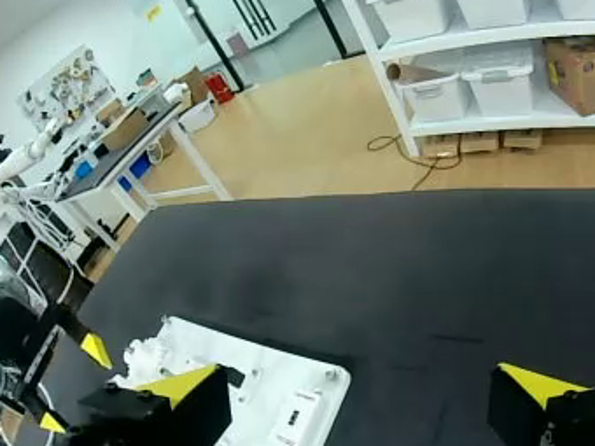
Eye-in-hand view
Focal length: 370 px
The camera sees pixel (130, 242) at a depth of 79.8 centimeters.
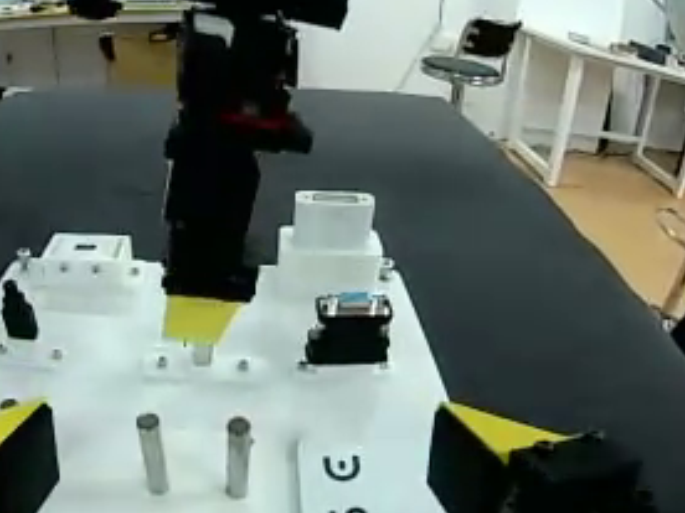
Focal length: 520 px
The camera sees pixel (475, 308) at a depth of 32.5 centimeters.
